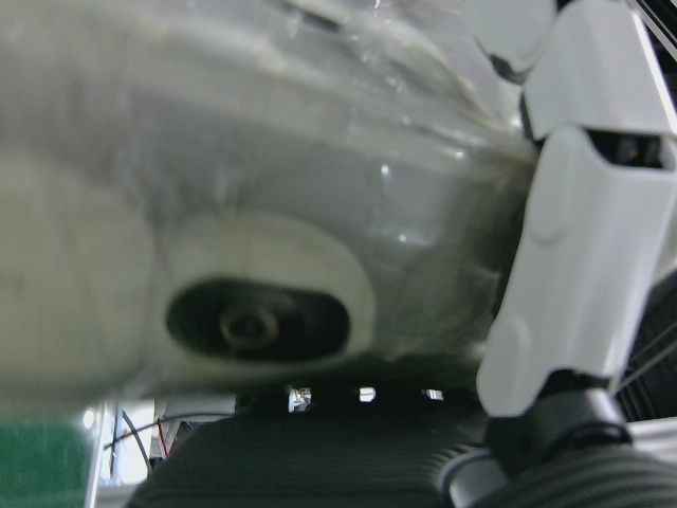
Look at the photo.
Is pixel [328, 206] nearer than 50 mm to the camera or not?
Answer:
No.
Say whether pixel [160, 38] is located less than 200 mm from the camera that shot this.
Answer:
Yes.
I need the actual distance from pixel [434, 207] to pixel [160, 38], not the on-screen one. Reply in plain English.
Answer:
Measured in 3D, the distance from pixel [434, 207] to pixel [160, 38] is 73 mm.
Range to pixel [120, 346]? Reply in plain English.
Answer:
The camera's distance to pixel [120, 346] comes out to 135 mm.
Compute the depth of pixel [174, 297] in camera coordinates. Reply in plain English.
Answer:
The distance from the camera to pixel [174, 297] is 130 mm.
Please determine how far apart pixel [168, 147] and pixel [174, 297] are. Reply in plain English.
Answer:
The vector from pixel [168, 147] to pixel [174, 297] has a length of 40 mm.
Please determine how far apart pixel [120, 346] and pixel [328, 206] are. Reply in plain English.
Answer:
Pixel [120, 346] and pixel [328, 206] sit about 70 mm from each other.
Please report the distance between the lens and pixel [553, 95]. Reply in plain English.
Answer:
The image puts pixel [553, 95] at a depth of 110 mm.
